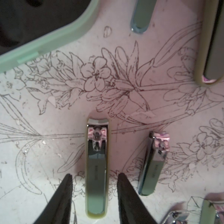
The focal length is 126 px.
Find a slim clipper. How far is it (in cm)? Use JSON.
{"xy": [96, 164], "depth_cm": 9.0}
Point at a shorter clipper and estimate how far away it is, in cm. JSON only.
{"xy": [154, 164], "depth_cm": 9.4}
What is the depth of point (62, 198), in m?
0.070
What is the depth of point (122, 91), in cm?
9.2
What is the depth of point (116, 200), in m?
0.113
